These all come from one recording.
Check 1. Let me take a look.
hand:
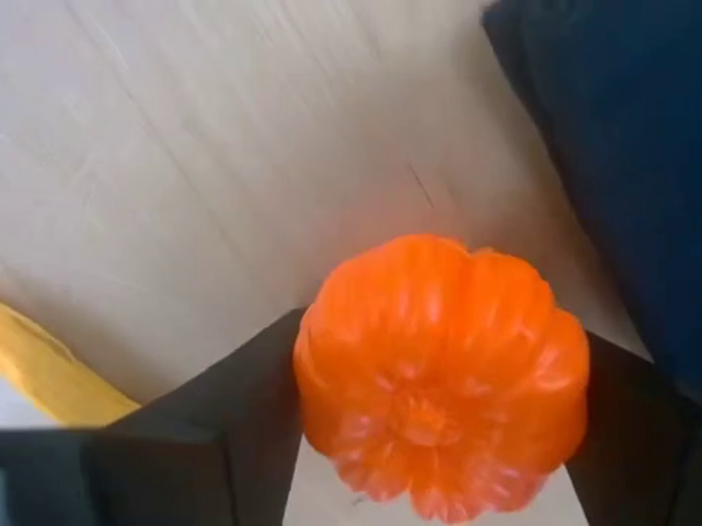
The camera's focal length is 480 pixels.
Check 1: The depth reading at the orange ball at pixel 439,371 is 7.2 cm.
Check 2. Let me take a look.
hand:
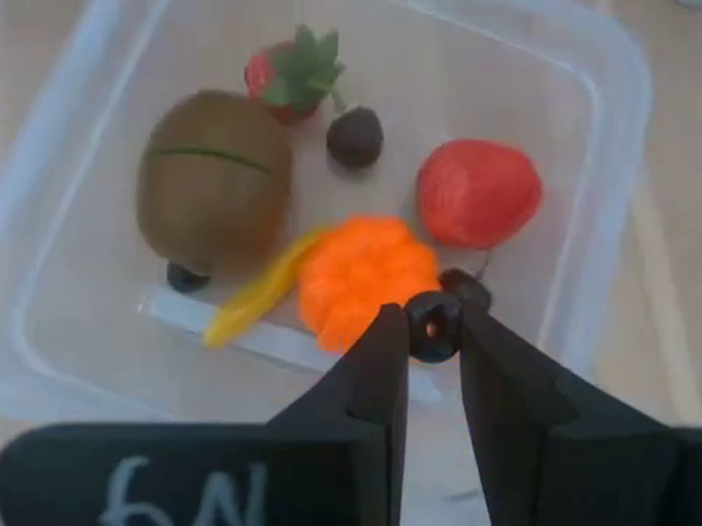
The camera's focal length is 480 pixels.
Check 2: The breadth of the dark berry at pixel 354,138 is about 2.5 cm.
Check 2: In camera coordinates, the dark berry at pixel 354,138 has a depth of 20.2 cm.
